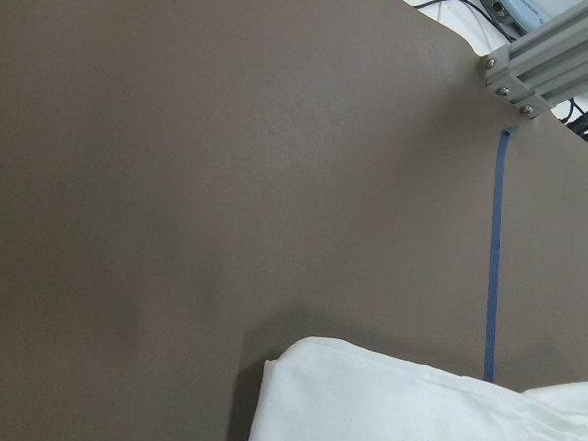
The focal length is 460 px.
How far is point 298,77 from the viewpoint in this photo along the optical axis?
286 millimetres

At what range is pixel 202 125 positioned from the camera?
24.5 centimetres

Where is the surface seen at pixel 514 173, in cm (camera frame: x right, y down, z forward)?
(18.4, -3.9, 38.3)

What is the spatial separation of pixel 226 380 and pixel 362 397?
0.242ft

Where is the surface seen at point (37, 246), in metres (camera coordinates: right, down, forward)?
(-0.107, 0.011, 0.192)

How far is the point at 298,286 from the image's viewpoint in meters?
0.25

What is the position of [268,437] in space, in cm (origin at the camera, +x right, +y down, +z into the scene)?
(-1.2, 10.0, 21.1)

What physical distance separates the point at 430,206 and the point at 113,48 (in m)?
0.22

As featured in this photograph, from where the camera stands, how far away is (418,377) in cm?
26.1

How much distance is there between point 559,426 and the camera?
12.16 inches

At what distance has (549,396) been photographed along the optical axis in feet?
1.03

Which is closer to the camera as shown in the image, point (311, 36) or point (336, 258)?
point (336, 258)

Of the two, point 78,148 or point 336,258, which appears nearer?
point 78,148

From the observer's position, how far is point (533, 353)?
34.3cm

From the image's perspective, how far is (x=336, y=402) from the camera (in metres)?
0.23

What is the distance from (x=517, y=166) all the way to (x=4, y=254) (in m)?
0.37

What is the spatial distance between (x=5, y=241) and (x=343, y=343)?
0.534 feet

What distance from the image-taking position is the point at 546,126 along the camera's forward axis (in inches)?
16.80

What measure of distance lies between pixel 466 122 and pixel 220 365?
0.27 metres

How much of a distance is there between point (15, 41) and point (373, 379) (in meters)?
0.24

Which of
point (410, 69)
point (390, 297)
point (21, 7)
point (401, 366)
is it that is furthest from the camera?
point (410, 69)

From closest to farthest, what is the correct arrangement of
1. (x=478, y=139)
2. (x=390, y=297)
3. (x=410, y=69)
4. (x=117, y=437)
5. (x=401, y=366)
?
(x=117, y=437), (x=401, y=366), (x=390, y=297), (x=410, y=69), (x=478, y=139)
